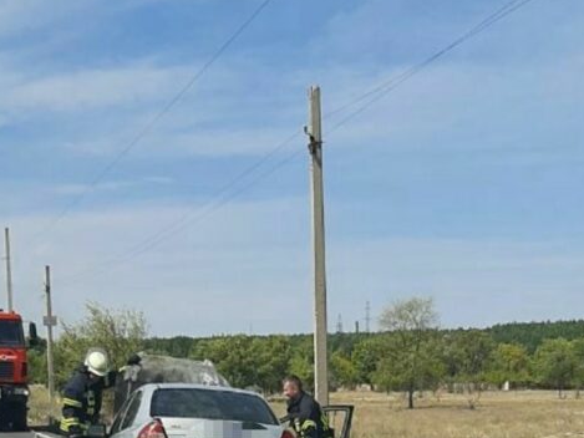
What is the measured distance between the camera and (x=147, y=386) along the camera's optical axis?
1301cm

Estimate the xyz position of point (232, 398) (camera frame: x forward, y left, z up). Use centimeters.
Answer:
(1239, 57, -173)

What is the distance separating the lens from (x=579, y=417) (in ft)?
212

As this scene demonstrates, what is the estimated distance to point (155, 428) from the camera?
38.2 ft

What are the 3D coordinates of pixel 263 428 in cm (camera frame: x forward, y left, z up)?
(1184, 26, -193)

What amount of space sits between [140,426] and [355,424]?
3802 centimetres

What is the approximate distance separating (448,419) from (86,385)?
173ft

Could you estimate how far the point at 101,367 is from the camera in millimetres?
16038

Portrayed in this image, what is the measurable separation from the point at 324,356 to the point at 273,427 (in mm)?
9697

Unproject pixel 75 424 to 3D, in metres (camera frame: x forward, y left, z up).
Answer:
(14.38, 2.41, -2.30)

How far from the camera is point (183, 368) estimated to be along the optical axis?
24.2 meters

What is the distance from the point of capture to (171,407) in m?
12.1

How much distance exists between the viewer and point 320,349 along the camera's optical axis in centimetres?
2162

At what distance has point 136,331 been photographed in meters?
49.8

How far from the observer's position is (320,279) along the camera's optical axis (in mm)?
21374

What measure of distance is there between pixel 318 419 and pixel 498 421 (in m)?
51.5
